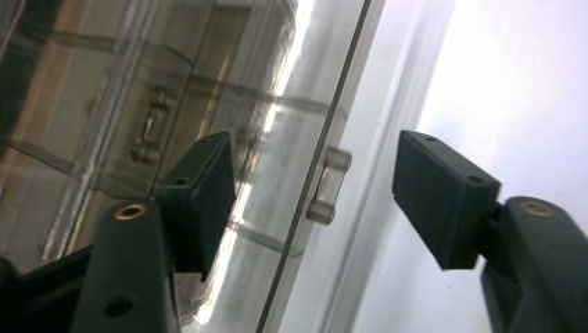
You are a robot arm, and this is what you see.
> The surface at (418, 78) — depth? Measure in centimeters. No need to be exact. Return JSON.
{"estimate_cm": 18}
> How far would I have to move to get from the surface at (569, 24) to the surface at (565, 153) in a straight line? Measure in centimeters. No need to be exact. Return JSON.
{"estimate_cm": 7}
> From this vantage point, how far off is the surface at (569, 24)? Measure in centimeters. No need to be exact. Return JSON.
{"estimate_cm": 15}
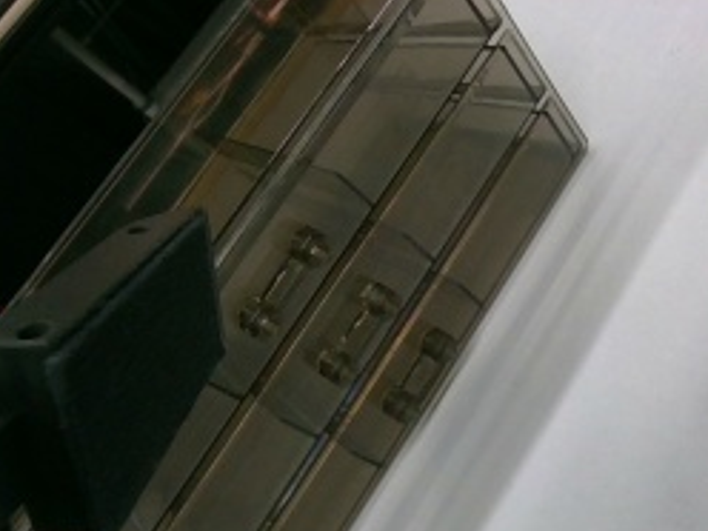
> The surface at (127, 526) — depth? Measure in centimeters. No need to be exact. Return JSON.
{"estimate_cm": 19}
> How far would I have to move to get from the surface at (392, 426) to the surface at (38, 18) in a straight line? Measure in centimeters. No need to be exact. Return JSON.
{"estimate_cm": 108}
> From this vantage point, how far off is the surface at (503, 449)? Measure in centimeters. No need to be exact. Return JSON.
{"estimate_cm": 21}
